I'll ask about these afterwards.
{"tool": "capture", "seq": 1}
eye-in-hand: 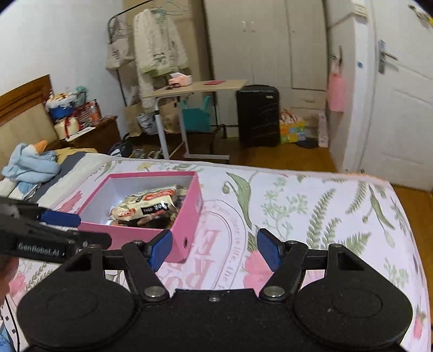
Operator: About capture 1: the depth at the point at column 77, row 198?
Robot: Close to 26.6 inches.
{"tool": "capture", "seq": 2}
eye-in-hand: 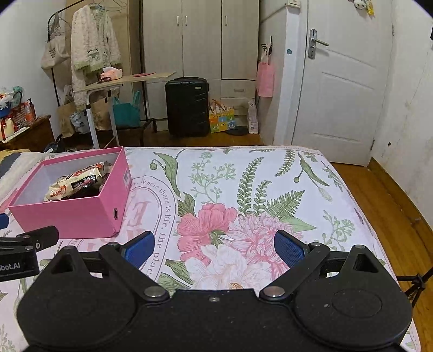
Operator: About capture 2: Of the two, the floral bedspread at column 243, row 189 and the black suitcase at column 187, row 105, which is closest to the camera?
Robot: Looks like the floral bedspread.
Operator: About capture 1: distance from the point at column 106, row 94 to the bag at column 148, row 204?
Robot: They're about 70.1 inches apart.
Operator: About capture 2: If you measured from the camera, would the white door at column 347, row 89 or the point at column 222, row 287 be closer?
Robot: The point at column 222, row 287 sits closer.
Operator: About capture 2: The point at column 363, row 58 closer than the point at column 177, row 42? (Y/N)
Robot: Y.
